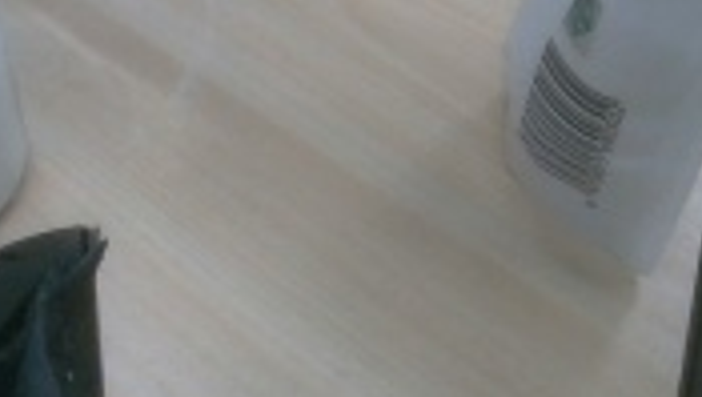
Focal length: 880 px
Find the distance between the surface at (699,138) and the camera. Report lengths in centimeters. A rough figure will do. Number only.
18
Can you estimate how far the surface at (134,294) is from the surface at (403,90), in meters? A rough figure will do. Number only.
0.10
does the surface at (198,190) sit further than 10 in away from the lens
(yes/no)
No.
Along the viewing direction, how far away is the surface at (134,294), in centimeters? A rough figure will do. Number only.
19
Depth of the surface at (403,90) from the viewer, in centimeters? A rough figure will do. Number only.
25
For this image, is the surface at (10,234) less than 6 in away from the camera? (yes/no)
No.
